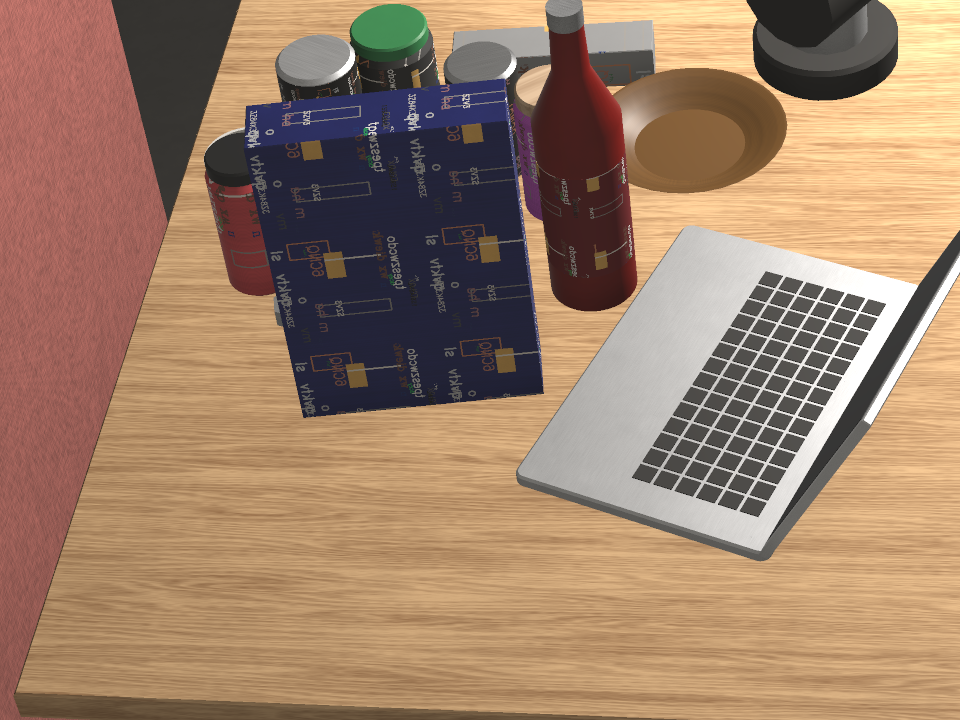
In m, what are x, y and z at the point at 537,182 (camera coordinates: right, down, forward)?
(0.051, -0.157, 2.384)

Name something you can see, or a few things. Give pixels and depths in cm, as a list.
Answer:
- box (397, 246): 214.5 cm
- laptop (734, 389): 222.7 cm

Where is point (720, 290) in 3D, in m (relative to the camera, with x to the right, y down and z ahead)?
(0.207, -0.060, 2.316)

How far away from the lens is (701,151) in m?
2.463

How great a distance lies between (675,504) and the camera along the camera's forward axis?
2144 mm

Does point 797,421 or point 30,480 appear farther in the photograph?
point 30,480

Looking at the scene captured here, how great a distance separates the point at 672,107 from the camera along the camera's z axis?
8.233ft

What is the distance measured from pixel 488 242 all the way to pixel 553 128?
12.4 cm

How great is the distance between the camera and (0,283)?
2.649 meters

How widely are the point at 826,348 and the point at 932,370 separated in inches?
3.51

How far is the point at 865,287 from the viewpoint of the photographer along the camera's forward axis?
229.8 cm

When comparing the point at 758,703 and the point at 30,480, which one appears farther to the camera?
the point at 30,480

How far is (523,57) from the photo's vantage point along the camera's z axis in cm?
253.2

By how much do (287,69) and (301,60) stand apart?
0.055 ft

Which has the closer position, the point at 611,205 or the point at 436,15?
the point at 611,205

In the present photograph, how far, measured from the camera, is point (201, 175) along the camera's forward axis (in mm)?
2524

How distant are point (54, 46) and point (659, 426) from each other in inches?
35.98

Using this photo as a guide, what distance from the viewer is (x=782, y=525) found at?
206.0 centimetres
